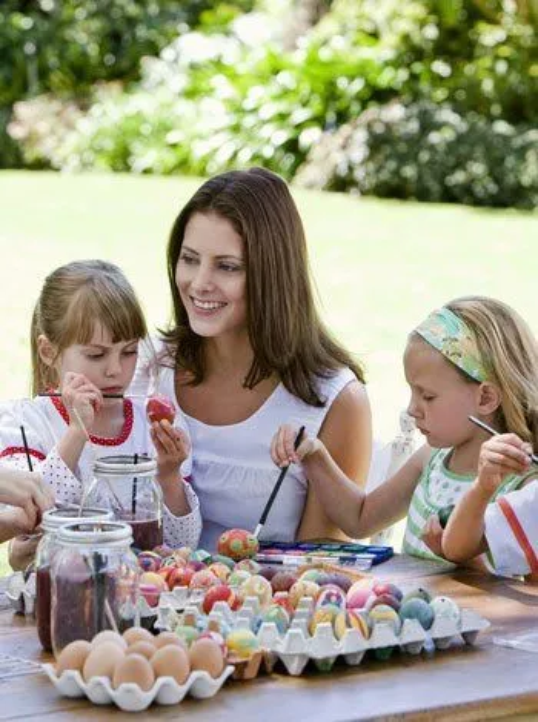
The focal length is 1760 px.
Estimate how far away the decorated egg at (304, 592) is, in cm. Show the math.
Edges: (288, 593), (318, 593)
True size ≈ 5.0 cm
Apparent size = 318 − 288 = 30 px
Depth = focal length × true size / apparent size = 1760 × 5.0 / 30 = 293.3 cm
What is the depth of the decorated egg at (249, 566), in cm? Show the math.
Edges: (235, 563), (261, 569)
True size ≈ 4.6 cm
Apparent size = √((261 − 235)² + (569 − 563)²) = 27 px
Depth = focal length × true size / apparent size = 1760 × 4.6 / 27 = 299.9 cm
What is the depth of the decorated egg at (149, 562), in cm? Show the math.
Edges: (138, 561), (161, 561)
True size ≈ 4.0 cm
Apparent size = 161 − 138 = 23 px
Depth = focal length × true size / apparent size = 1760 × 4.0 / 23 = 306.1 cm
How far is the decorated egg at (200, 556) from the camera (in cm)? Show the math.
Edges: (189, 556), (212, 556)
True size ≈ 4.0 cm
Apparent size = 212 − 189 = 23 px
Depth = focal length × true size / apparent size = 1760 × 4.0 / 23 = 306.1 cm
